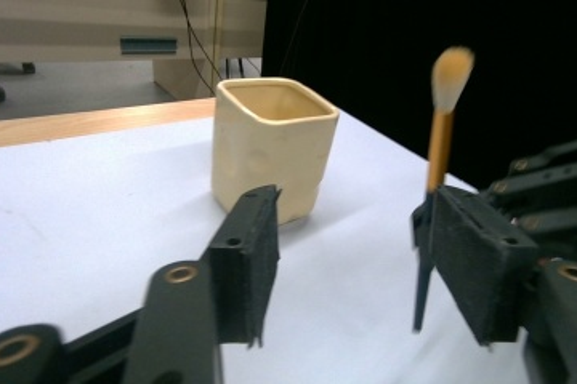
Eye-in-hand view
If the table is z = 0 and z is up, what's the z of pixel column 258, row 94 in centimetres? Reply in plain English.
Relative to the table, the height of pixel column 258, row 94 is 9.6 centimeters.
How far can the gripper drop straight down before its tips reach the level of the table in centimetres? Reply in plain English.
The fingertips are 14.5 centimeters off the table.
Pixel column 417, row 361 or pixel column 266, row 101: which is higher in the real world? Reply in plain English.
The one that's higher is pixel column 266, row 101.
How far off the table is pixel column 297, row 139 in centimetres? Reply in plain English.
Relative to the table, the height of pixel column 297, row 139 is 9.4 centimeters.
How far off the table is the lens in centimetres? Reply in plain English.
The lens's height over the table is 21.3 centimeters.
